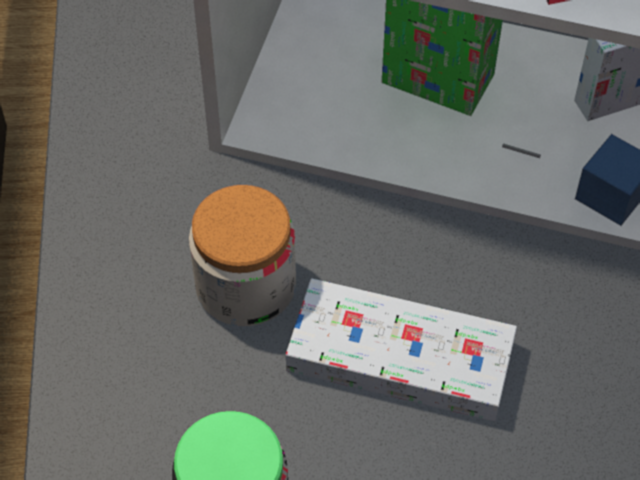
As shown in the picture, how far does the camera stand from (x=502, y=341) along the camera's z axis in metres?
1.155

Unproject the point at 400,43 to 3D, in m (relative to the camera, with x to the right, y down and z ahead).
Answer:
(0.073, -0.178, 1.273)

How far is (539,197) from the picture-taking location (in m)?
1.255

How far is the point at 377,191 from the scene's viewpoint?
127.5cm

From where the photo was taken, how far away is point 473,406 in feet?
3.718

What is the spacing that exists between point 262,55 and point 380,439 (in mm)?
414

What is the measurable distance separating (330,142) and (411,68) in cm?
10.1

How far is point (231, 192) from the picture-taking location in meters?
1.155

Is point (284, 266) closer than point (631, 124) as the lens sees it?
Yes

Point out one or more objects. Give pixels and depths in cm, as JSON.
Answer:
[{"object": "jar", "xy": [243, 255], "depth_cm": 112.1}]

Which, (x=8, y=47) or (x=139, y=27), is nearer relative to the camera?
(x=139, y=27)

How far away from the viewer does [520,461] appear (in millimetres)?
1125

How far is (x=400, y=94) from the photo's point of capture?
1323 millimetres

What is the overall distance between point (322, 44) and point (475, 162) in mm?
200

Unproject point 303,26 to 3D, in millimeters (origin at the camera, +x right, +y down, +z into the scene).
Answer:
(-16, -208, 1371)

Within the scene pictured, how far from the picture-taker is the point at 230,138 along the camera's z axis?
1293 mm

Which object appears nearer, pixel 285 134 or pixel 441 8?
pixel 441 8

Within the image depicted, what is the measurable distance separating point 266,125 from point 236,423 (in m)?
0.391
